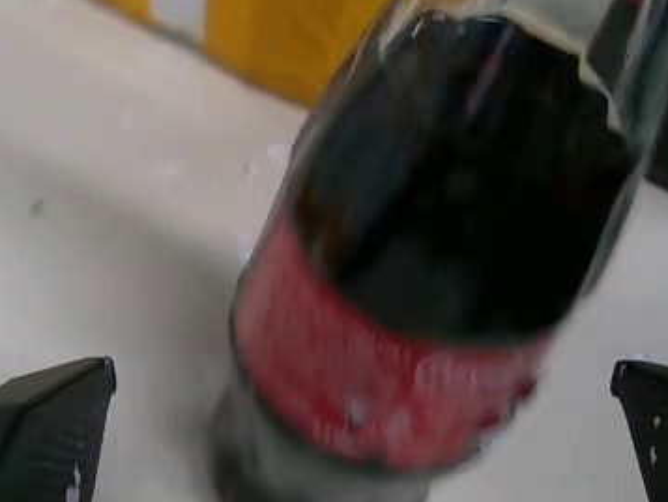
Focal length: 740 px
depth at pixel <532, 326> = 0.080 m
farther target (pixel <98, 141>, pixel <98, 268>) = pixel <98, 141>
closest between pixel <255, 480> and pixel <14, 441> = pixel <14, 441>
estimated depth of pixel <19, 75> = 0.255 m
